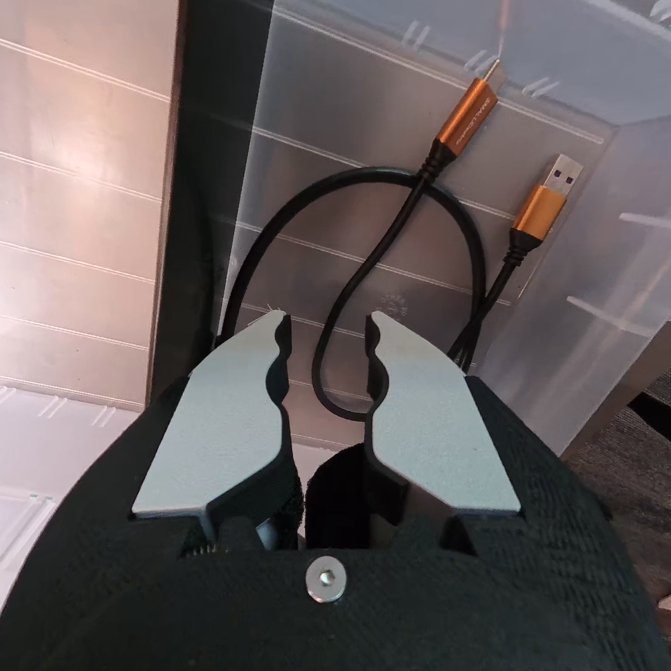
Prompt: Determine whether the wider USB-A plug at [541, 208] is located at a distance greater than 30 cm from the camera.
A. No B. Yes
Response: A

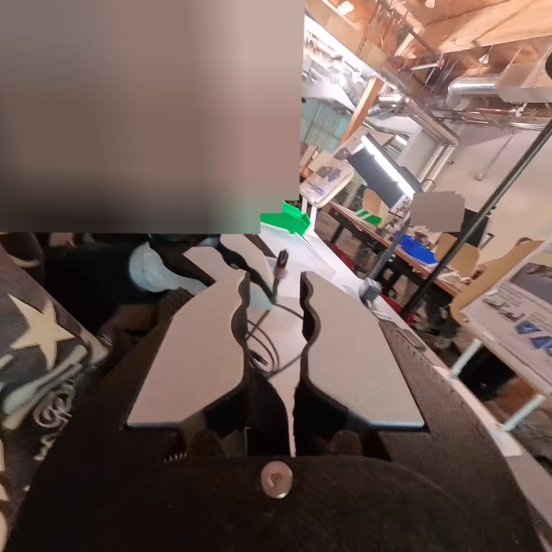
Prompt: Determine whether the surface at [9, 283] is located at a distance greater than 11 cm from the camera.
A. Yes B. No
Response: A

